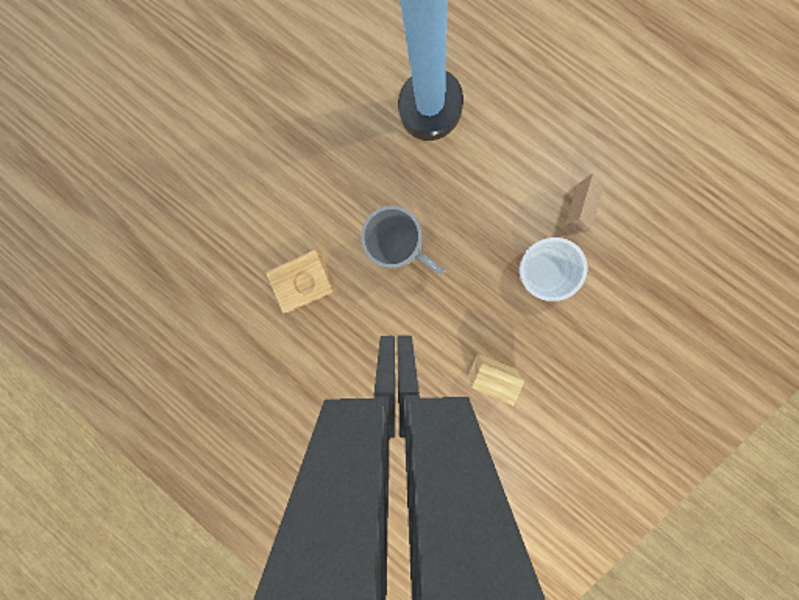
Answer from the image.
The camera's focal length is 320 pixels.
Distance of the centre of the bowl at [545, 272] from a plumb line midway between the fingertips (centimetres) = 16.4 centimeters
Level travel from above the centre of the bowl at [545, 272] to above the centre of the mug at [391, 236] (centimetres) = 20.7 centimeters
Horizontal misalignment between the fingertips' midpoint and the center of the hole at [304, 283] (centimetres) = 18.9 centimeters
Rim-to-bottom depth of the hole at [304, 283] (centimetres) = 0.9 centimeters
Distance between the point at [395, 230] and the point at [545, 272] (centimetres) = 22.0 centimeters
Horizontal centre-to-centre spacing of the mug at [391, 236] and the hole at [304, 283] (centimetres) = 15.4 centimeters
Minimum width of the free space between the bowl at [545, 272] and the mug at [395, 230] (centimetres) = 9.7 centimeters
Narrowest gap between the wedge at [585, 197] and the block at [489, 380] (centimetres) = 21.3 centimeters
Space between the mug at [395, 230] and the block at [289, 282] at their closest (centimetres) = 8.5 centimeters
